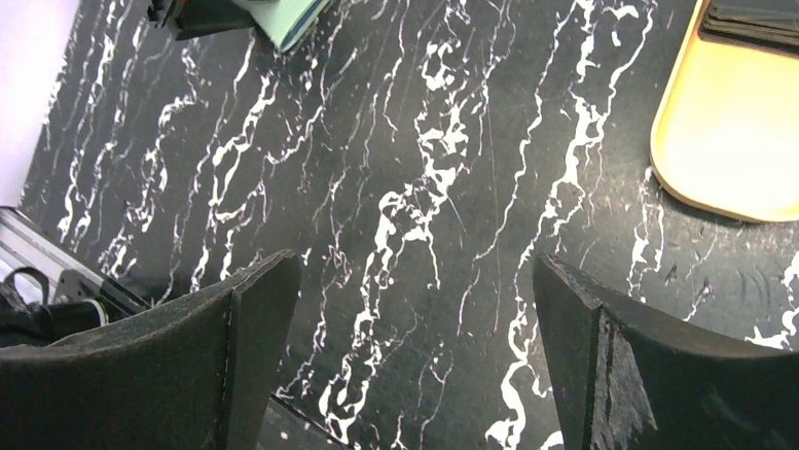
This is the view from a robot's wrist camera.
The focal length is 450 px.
The gap between the jaw tips and the tan oval tray at x=761, y=131 is about 25 centimeters.
